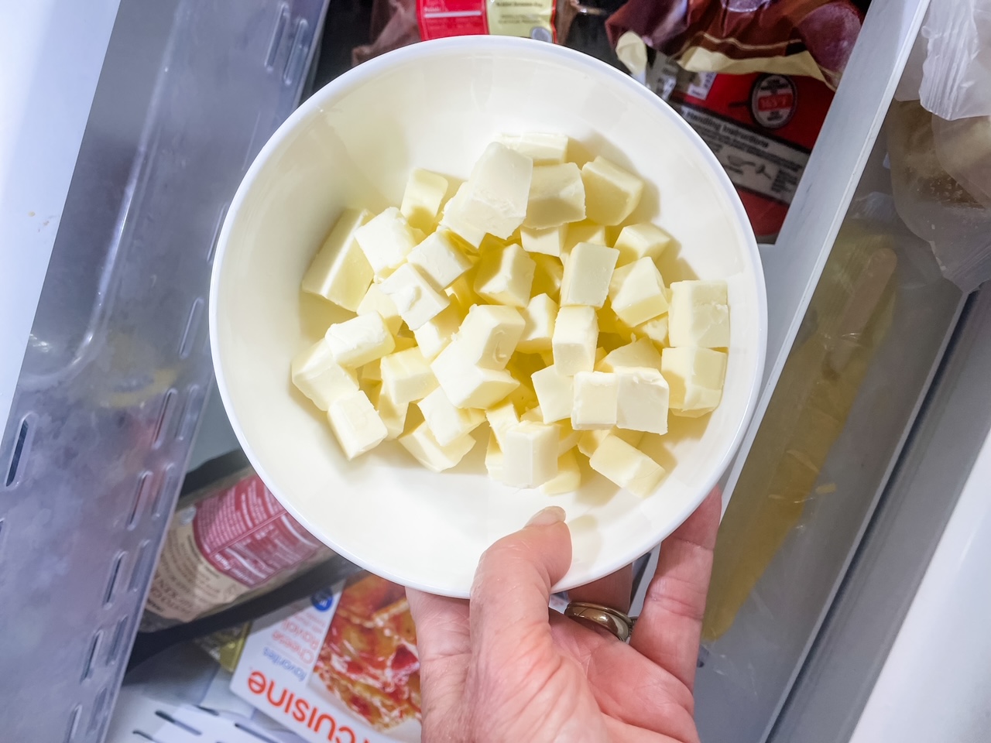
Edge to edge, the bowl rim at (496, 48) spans 0.144 m.
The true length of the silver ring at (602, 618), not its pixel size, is 0.022 m.
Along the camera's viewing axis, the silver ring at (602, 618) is 0.276 m out.
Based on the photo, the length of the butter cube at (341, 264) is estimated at 0.028 m.
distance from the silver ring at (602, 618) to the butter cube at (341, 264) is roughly 0.136 m
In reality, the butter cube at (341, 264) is 0.018 m wide.
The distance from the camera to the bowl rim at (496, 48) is 0.227 m.
